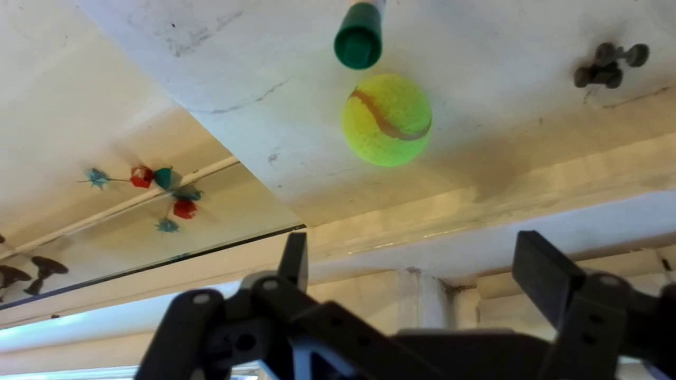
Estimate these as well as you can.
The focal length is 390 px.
From where the picture was taken, the tennis ball at pixel 387,120 is about 24.3 centimetres away.
From where the picture was taken, the surface at 451,55 is about 25.9 centimetres away.
From where the picture was taken, the surface at 29,230 is about 95.4 centimetres away.
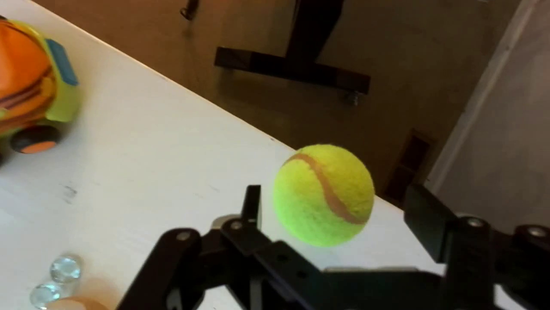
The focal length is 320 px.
From where the picture was taken, the surface at 474,295 is about 7.6 centimetres away.
From where the picture was taken, the surface at 375,275 is about 9.5 centimetres away.
From where the picture was taken, the surface at 446,121 is about 142.9 centimetres away.
